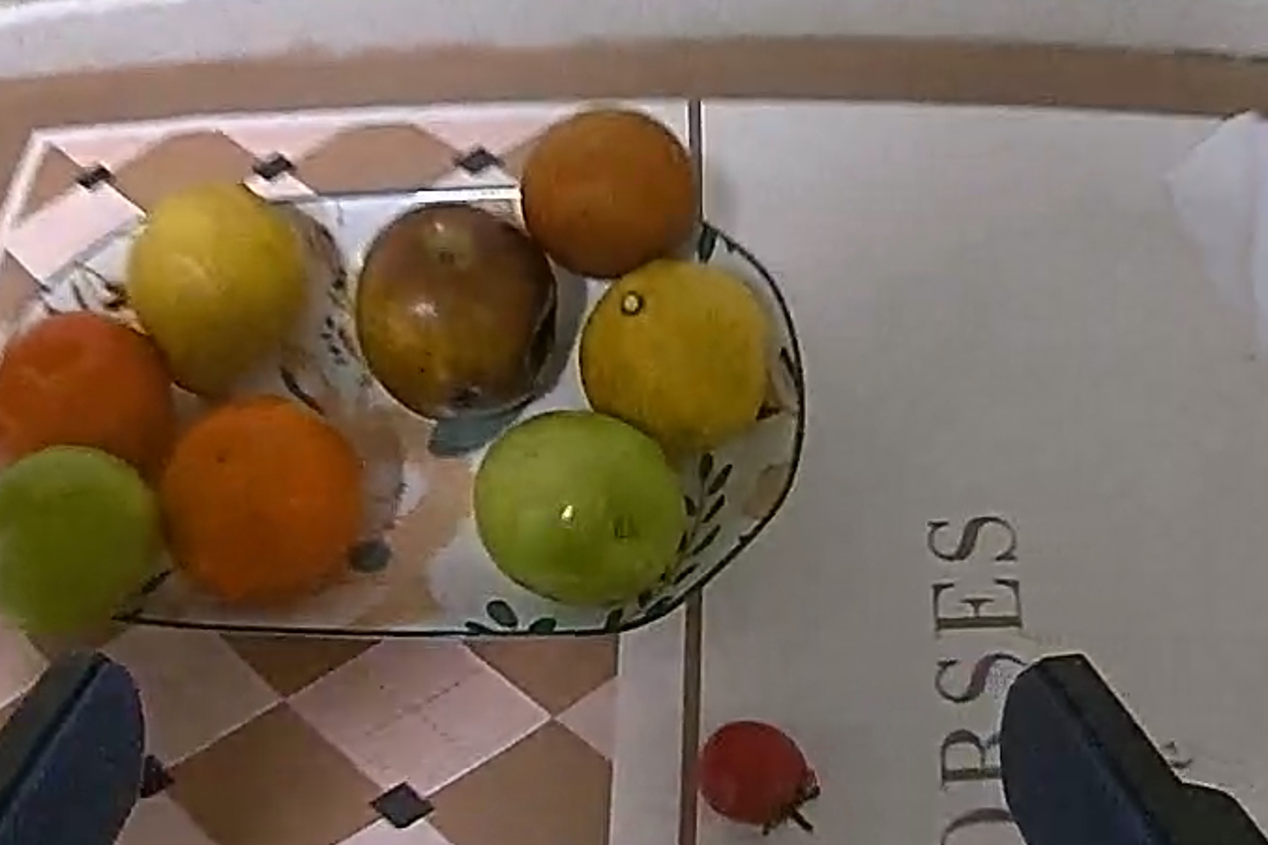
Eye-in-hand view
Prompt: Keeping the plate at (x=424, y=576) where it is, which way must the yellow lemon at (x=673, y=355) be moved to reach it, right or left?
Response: Left.

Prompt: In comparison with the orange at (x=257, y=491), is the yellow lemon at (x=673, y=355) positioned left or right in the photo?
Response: Right.

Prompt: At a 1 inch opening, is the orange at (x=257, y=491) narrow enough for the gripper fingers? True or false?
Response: False.

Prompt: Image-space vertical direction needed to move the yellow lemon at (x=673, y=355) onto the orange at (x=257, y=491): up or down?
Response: Down.

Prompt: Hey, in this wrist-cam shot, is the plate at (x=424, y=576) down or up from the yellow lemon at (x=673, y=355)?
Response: Down.

